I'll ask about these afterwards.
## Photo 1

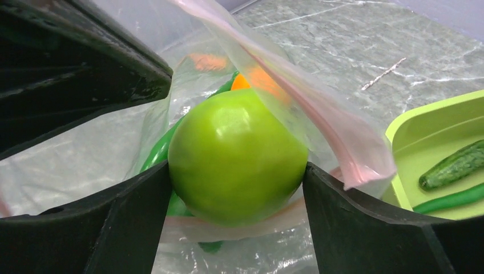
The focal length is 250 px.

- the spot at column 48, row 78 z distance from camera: 7.2 cm
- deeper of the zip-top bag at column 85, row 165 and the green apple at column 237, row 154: the zip-top bag
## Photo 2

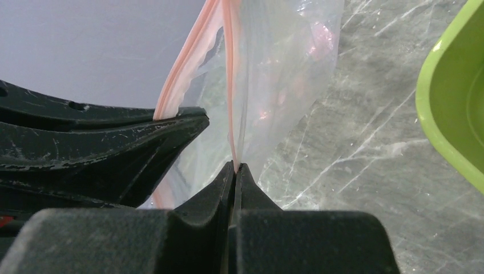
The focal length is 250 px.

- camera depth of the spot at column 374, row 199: 25.7 cm
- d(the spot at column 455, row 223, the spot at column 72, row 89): 58.1 cm
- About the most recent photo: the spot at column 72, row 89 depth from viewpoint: 45.5 cm
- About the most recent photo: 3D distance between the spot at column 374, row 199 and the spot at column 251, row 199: 22.0 cm
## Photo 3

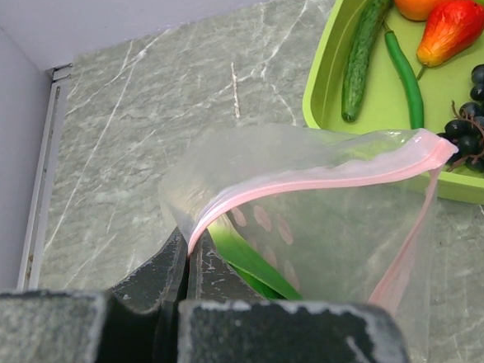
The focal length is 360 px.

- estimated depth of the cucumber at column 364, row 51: 44.6 cm
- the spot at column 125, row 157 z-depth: 48.5 cm
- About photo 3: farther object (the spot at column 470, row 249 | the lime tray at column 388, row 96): the lime tray at column 388, row 96
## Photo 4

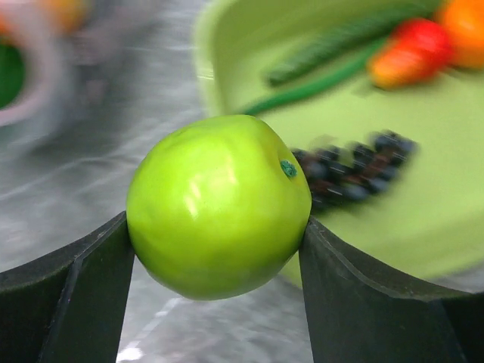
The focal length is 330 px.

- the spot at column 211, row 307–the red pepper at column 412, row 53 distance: 31.1 cm
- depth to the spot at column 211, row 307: 29.9 cm
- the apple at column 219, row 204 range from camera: 11.1 cm
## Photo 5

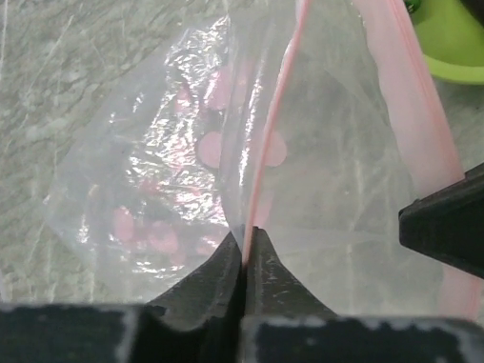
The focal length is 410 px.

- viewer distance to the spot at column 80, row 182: 39.3 cm
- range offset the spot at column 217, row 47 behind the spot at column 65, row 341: 32.0 cm
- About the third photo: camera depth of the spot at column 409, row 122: 42.6 cm
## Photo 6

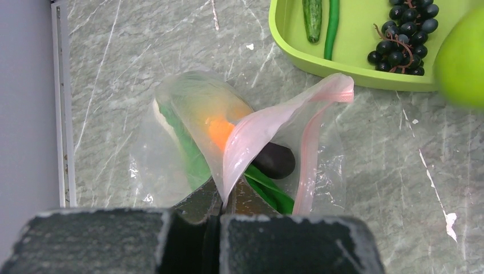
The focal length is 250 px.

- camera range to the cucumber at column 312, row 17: 35.8 cm
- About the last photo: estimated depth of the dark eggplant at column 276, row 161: 26.4 cm
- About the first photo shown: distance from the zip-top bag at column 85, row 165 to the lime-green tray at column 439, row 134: 45.0 cm
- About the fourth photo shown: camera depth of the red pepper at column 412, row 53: 32.3 cm
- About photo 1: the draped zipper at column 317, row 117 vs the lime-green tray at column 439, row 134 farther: the lime-green tray
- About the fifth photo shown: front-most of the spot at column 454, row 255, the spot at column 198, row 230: the spot at column 454, row 255
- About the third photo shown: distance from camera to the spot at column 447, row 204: 37.9 cm
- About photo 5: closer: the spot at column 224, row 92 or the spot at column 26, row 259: the spot at column 224, row 92
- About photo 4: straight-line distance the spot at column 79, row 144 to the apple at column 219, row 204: 27.1 cm
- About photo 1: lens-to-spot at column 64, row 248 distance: 6.1 cm
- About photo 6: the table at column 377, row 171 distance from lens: 32.3 cm
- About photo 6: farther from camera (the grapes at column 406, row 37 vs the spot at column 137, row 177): the spot at column 137, row 177
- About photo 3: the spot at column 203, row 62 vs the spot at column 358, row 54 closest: the spot at column 358, row 54
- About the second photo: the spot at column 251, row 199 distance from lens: 8.7 cm
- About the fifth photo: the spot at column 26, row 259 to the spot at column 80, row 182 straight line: 9.9 cm
